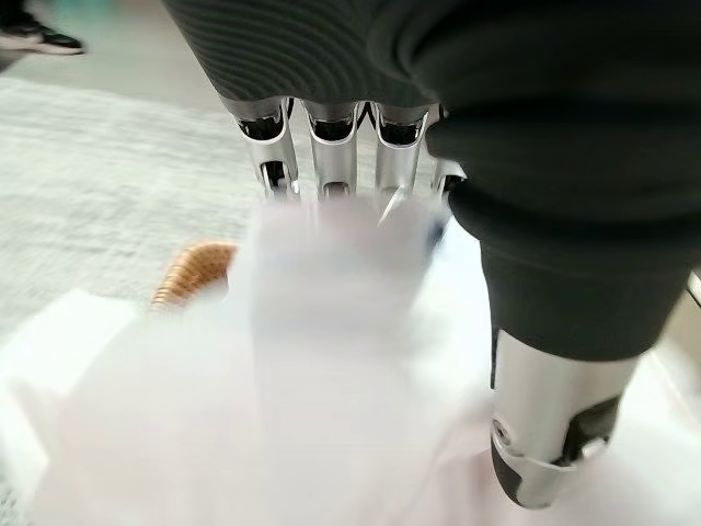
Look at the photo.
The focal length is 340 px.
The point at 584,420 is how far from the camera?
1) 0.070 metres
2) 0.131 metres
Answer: 1) 0.070 metres
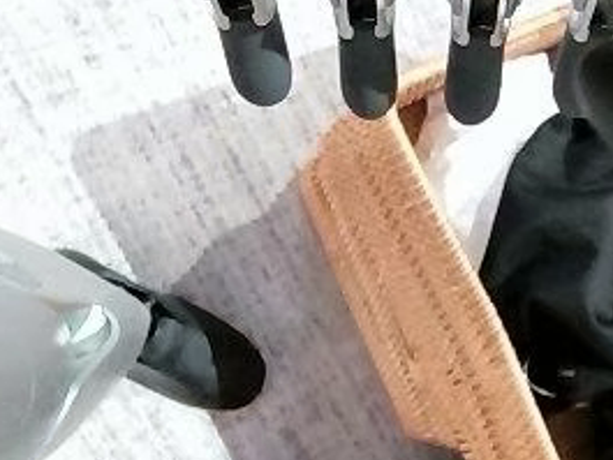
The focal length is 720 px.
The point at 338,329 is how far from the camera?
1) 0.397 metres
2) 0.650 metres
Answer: 2) 0.650 metres
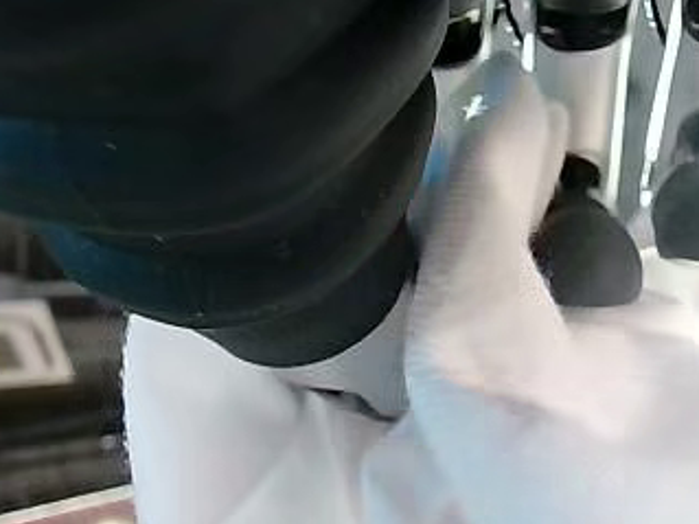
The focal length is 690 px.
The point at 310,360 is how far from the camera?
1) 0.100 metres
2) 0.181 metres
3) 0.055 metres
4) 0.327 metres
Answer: 1) 0.100 metres
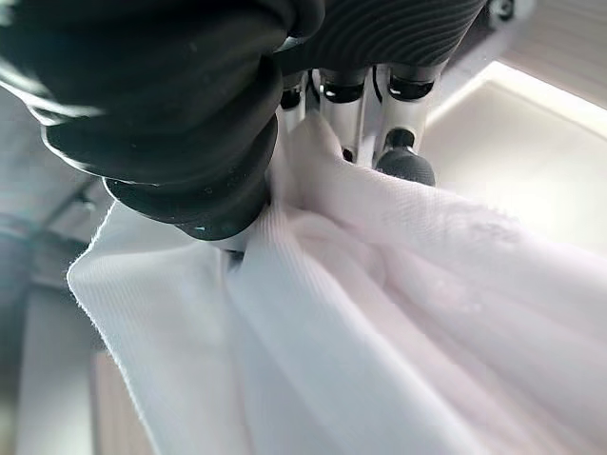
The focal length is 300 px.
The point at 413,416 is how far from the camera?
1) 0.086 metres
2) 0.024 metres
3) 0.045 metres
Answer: 1) 0.086 metres
